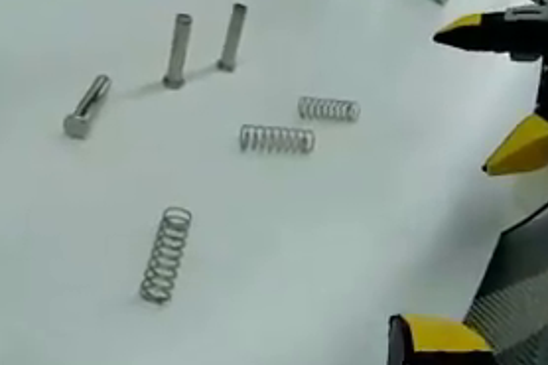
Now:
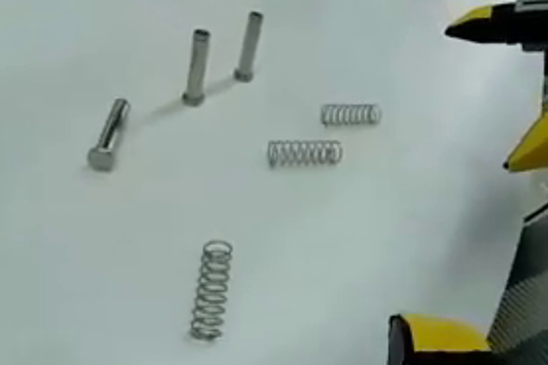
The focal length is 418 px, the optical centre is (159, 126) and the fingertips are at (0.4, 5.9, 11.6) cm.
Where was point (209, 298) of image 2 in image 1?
[164, 262]
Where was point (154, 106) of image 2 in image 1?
[135, 85]
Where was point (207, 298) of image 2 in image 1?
[161, 262]
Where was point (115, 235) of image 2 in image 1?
[80, 198]
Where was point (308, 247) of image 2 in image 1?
[270, 228]
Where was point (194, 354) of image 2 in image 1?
[150, 322]
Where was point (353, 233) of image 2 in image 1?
[319, 220]
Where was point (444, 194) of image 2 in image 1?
[418, 194]
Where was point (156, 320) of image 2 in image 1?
[110, 279]
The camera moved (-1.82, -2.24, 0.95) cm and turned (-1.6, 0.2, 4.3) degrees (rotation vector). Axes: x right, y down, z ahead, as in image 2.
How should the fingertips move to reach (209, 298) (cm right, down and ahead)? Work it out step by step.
In image 1: (164, 262)
Lens distortion: too large to triangulate
Depth by eye ≈ 20.0 cm
Right of the camera ≈ 2.6 cm
Down from the camera ≈ 8.8 cm
Offset = (right, down, depth) - fingertips = (2.6, 8.8, 20.0) - (0.4, 5.9, 11.6) = (2.2, 2.9, 8.4) cm
Would the fingertips close on that exact spot? no
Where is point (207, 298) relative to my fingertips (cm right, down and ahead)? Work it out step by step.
In image 1: (161, 262)
Lens distortion: too large to triangulate
Depth by eye ≈ 20.0 cm
Right of the camera ≈ 2.5 cm
Down from the camera ≈ 8.8 cm
Offset = (right, down, depth) - fingertips = (2.5, 8.8, 20.0) - (0.4, 5.9, 11.6) = (2.1, 2.9, 8.4) cm
Would the fingertips close on that exact spot? no
